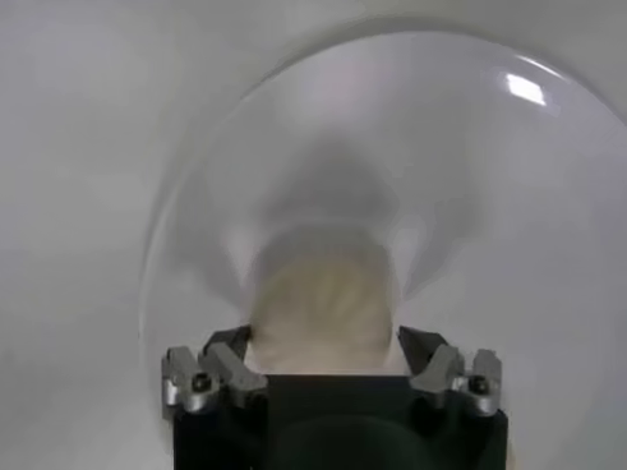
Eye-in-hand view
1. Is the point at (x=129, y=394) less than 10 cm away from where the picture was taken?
no
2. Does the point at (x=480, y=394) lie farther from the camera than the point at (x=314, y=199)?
no
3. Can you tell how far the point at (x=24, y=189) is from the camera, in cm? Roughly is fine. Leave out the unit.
24
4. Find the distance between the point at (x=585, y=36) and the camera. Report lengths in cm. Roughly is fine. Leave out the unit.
26
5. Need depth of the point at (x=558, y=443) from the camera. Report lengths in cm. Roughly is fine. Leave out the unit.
26
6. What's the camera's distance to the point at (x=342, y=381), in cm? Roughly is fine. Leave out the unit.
16
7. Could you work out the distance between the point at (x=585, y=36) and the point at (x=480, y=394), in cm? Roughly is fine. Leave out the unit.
23
